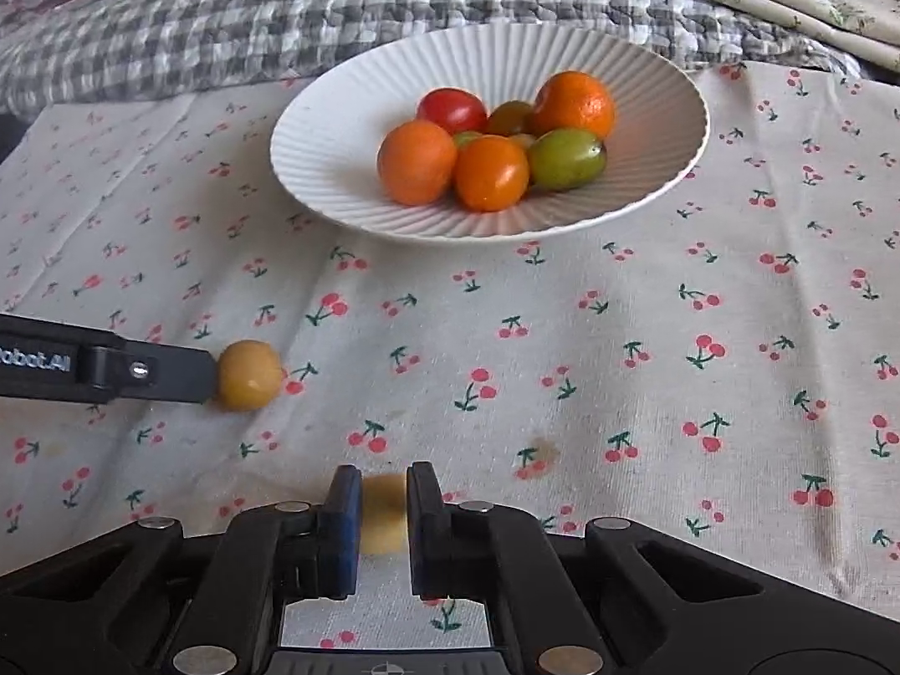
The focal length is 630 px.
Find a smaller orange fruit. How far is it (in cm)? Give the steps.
Location: (493, 175)
Edge pixels: (454, 173), (529, 173)
Apparent size = 529 − 454 = 75 px
True size ≈ 3.3 cm
Distance from the camera = focal length × true size / apparent size = 630 × 3.3 / 75 = 27.7 cm
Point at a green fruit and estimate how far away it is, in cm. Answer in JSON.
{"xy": [566, 156], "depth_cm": 25.5}
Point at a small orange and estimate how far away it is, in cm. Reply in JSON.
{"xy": [571, 99], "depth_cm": 27.0}
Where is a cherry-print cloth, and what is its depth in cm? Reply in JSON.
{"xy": [799, 368], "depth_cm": 19.8}
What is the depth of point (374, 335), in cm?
25.4
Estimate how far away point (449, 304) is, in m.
0.257
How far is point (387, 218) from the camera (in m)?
0.254
